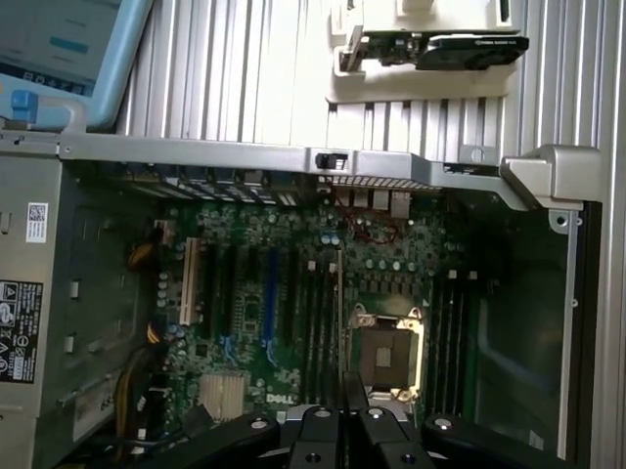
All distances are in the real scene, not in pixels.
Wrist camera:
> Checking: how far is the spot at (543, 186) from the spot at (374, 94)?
22.3 centimeters
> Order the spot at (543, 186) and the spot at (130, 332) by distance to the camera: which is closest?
the spot at (543, 186)
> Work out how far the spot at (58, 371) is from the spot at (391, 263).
29.0 centimeters
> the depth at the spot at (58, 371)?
25.8 centimeters
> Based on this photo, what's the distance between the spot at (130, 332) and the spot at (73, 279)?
10.6 centimeters
